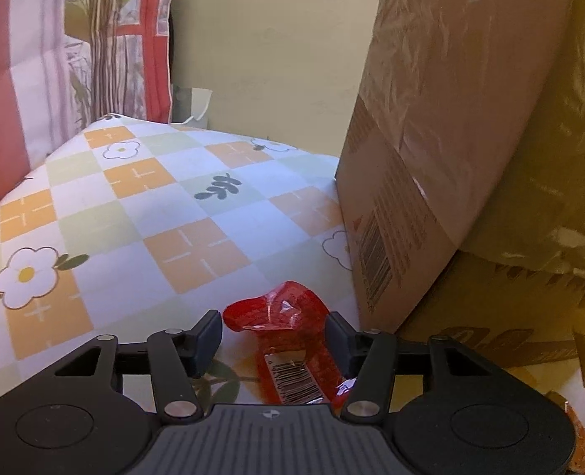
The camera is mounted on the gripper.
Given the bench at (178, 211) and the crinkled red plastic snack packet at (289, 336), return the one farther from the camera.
The bench
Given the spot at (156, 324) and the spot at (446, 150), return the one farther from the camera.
The spot at (156, 324)
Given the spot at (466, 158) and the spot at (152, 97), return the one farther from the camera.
The spot at (152, 97)
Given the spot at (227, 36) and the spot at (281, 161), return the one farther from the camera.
The spot at (227, 36)
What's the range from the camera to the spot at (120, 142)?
294 millimeters
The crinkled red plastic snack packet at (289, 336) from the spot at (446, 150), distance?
120 millimeters
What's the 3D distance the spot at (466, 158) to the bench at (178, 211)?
201 millimeters
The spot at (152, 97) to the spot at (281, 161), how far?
373 millimeters
